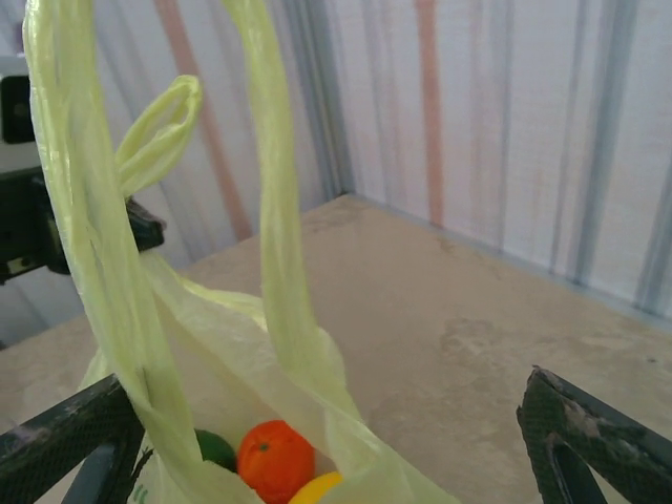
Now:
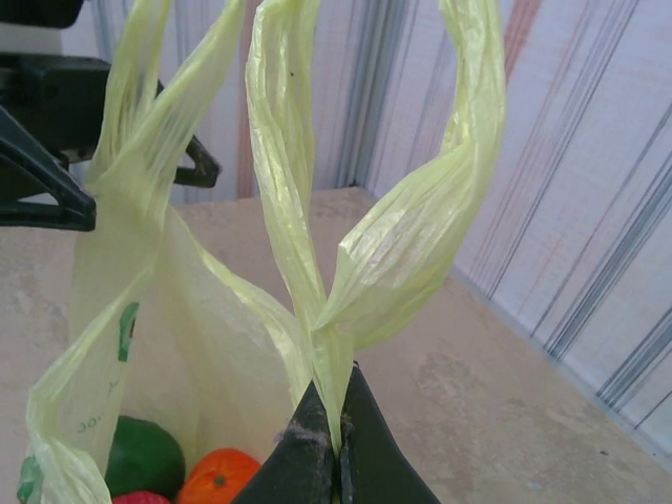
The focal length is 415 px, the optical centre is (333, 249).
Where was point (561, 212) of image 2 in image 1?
[529, 142]
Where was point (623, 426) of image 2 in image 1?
[668, 328]
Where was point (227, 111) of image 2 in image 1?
[200, 168]
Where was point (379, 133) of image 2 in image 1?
[348, 137]
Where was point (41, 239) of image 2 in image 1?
[70, 336]
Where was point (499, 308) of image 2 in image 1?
[511, 257]
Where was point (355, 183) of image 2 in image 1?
[344, 191]
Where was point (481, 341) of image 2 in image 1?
[497, 294]
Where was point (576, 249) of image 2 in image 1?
[557, 171]
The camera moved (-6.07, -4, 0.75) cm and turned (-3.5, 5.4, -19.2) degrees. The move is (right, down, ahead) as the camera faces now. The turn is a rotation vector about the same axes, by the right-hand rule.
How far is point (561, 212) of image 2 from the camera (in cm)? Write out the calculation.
In image 1: (529, 142)
Lens distortion: small
With the camera's turn undone = (529, 142) rotated by (3.5, -5.4, 19.2) degrees = (513, 183)
Parallax in x = 513 - 561 = -48 px
Pixels from centre = 513 - 333 = 180 px
Depth = (focal length * move right - pixels from centre * move ahead) / parallax = (415 * (-6.07) - 180 * 0.75) / (-48) = (-2519.05 - 135) / (-48) = -2654.05 / (-48) = 55.3 cm
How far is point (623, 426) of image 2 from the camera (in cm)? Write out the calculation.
In image 1: (668, 328)
Lens distortion: small
With the camera's turn undone = (668, 328) rotated by (3.5, -5.4, 19.2) degrees = (568, 389)
Parallax in x = 568 - 623 = -55 px
Pixels from centre = 568 - 333 = 235 px
Depth = (focal length * move right - pixels from centre * move ahead) / parallax = (415 * (-6.07) - 235 * 0.75) / (-55) = (-2519.05 - 176.25) / (-55) = -2695.3 / (-55) = 49.0 cm
